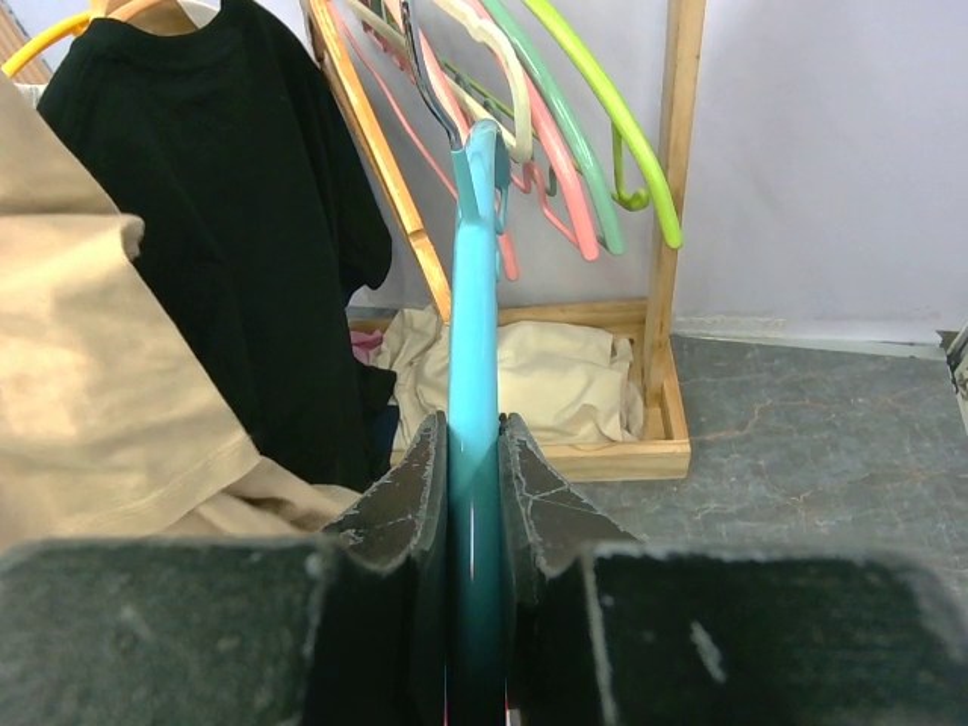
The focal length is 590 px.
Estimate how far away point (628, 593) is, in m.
0.03
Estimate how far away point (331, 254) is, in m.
0.54
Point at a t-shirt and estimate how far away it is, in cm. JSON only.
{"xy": [209, 129], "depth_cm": 41.7}
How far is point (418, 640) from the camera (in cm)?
6.6
